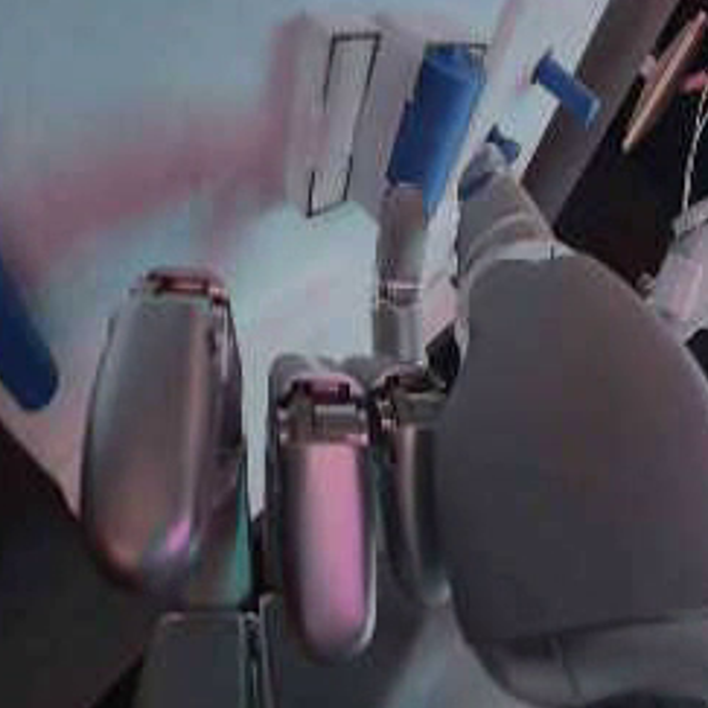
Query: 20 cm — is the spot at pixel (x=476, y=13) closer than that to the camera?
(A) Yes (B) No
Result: A
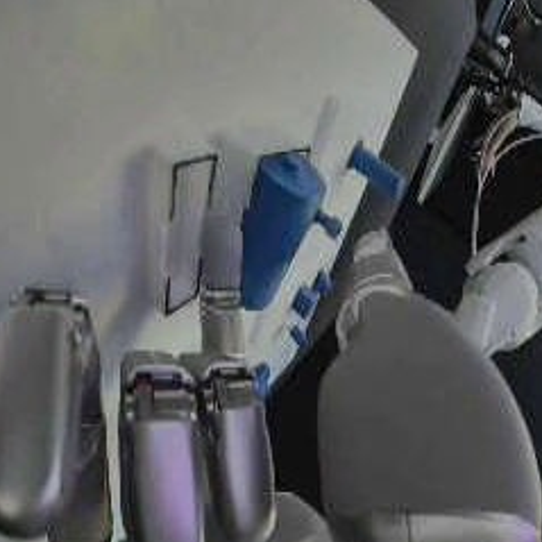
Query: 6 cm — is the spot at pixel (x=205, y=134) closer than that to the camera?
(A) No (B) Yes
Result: A
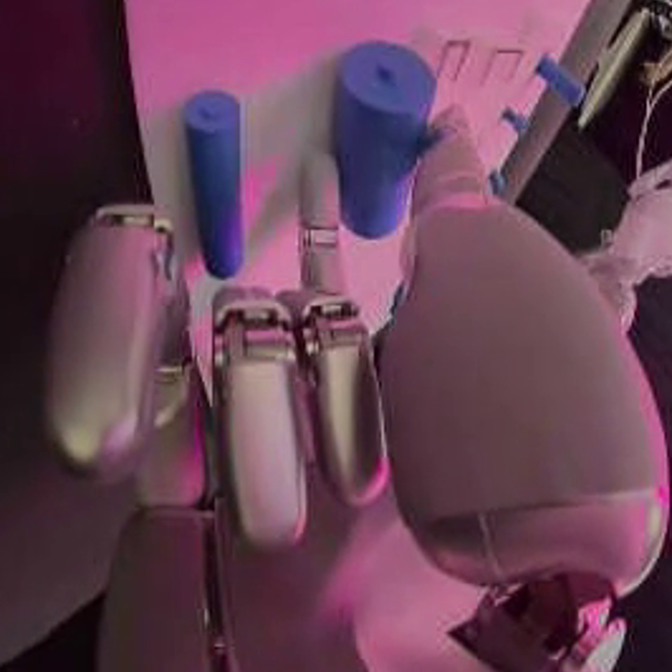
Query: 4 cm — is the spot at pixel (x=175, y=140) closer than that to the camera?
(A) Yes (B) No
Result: B
